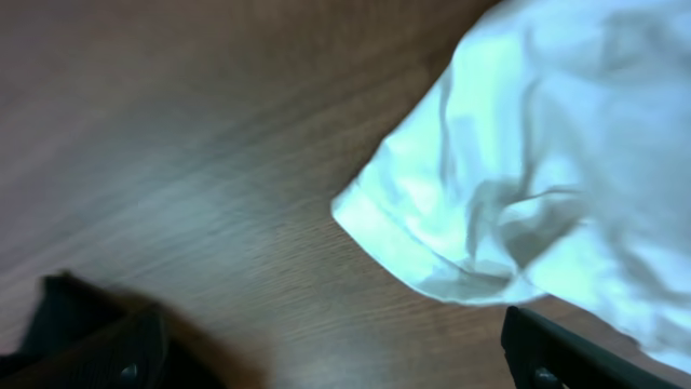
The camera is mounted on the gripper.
Can you tell me whether point (507, 321) or point (679, 171) is closer to the camera? point (507, 321)
Depth reading at point (450, 244)? In meters, please. roughly 0.18 meters
depth from camera for point (591, 19)
In meters, please. roughly 0.13 meters
How far do you reckon point (424, 138) is from point (679, 171)? In meters, please. roughly 0.11 meters
